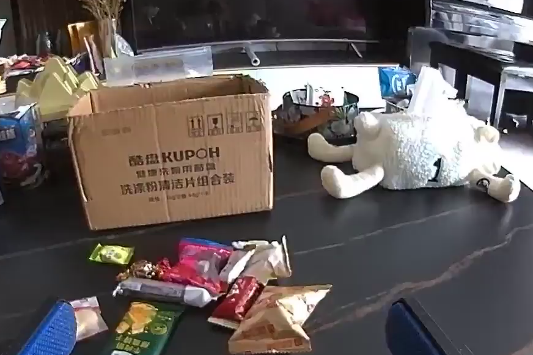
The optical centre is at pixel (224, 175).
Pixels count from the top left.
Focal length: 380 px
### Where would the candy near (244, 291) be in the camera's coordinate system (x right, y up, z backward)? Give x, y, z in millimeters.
(11, -93, -326)

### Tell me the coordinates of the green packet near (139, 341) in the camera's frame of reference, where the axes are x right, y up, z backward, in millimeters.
(-76, -127, -286)

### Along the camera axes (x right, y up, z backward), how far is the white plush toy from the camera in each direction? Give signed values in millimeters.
(293, 54, -467)

